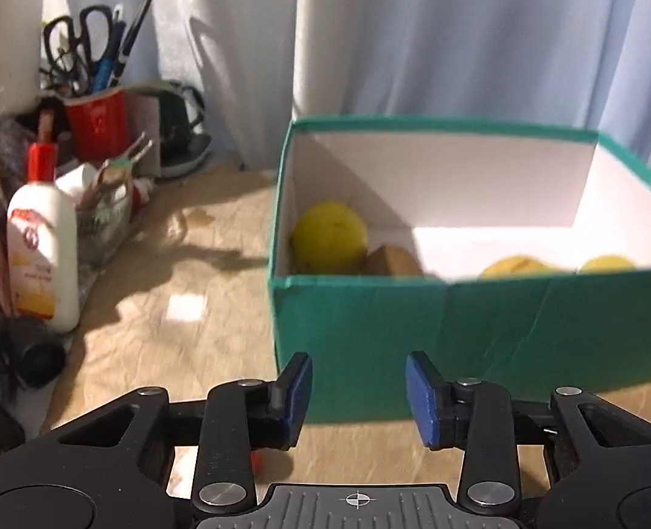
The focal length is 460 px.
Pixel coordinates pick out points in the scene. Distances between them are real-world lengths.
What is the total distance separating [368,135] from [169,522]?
346mm

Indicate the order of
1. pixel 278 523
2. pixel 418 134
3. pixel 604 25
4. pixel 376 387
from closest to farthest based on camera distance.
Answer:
pixel 278 523
pixel 376 387
pixel 418 134
pixel 604 25

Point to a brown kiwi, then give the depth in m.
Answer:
(396, 261), 0.317 m

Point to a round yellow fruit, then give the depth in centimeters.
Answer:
(329, 237), 32.2 centimeters

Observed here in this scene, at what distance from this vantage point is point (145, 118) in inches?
19.22

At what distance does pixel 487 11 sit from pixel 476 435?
0.575 m

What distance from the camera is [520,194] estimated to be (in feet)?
1.302

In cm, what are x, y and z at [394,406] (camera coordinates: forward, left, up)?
(24.6, -3.8, -8.0)

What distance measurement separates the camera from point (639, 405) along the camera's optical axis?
0.247 meters

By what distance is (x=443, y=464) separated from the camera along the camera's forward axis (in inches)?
9.16

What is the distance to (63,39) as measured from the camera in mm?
437

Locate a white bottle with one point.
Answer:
[43,258]

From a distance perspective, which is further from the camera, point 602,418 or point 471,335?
point 471,335

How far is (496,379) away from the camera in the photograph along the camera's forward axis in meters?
0.236

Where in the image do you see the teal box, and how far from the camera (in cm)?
[501, 325], 20.9 cm

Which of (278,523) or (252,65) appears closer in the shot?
(278,523)

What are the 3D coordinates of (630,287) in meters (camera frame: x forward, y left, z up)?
(0.198, -0.158, -0.013)

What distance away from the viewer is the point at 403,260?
318mm

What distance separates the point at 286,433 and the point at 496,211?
0.365 meters

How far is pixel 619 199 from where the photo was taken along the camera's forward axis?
13.28 inches

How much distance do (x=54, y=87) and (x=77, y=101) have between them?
0.051 meters
